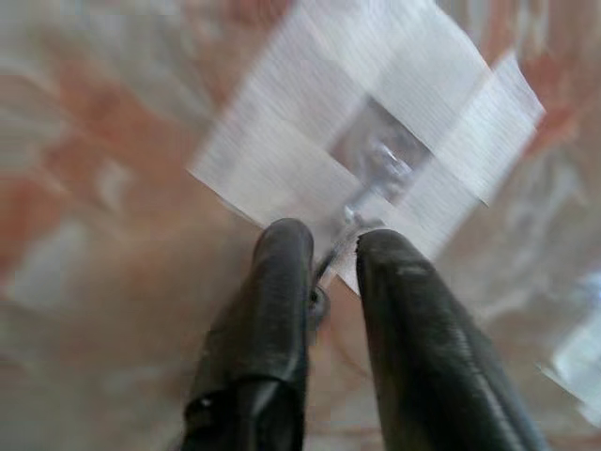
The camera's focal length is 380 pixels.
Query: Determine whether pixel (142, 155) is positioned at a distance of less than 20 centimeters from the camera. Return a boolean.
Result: True
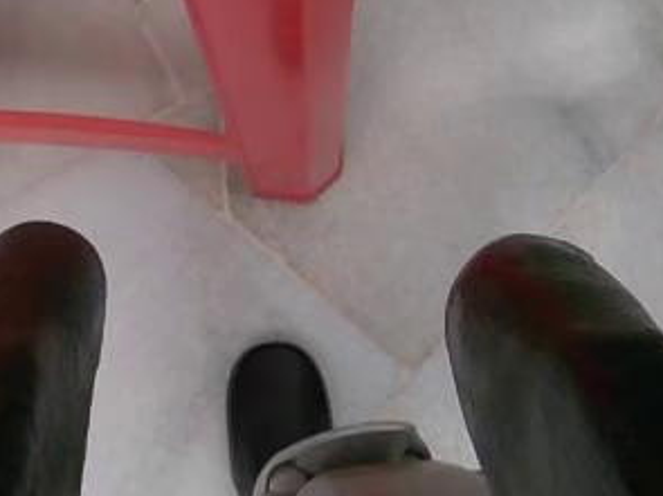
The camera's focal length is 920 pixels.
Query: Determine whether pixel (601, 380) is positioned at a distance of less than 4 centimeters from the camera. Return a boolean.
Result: False
